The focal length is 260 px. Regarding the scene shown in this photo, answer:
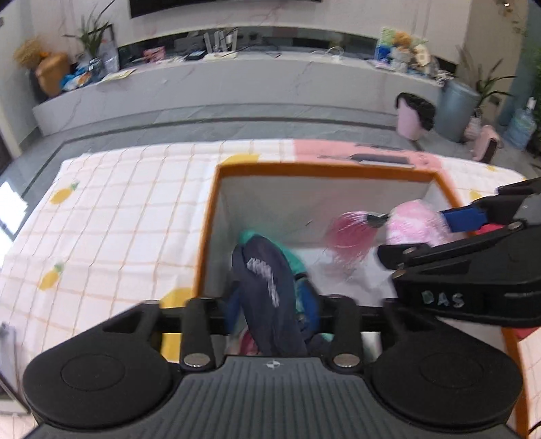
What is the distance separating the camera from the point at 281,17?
1230 millimetres

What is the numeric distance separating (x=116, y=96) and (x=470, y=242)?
1.864 metres

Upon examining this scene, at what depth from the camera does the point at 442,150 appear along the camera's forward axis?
1228mm

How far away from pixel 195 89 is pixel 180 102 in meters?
0.141

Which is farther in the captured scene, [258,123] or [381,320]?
[258,123]

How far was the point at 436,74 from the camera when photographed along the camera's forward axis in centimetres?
132.3

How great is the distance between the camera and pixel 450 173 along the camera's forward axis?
384 mm

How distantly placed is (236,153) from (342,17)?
1536 mm

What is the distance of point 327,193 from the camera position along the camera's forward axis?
0.748 feet

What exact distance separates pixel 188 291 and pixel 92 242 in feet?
0.528

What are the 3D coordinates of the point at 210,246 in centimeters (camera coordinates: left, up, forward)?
(3.9, -1.8, 16.3)

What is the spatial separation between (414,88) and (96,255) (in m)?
1.799

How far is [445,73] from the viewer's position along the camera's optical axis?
4.333 ft

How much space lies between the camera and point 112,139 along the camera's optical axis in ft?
4.107

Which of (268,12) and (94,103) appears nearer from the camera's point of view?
(268,12)

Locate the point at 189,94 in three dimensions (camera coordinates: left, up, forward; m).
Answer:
(0.499, 0.777, 1.386)

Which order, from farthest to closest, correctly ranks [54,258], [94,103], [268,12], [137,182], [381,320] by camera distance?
1. [94,103]
2. [268,12]
3. [137,182]
4. [54,258]
5. [381,320]

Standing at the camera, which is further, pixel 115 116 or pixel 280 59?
pixel 115 116

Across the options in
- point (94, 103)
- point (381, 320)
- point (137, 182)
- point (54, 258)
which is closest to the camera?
point (381, 320)

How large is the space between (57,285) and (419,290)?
0.358 m

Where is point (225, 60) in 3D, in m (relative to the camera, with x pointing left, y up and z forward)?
(0.255, 0.915, 1.239)

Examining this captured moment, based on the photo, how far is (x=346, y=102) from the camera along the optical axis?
143.7cm

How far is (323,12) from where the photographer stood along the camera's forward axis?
1189 mm
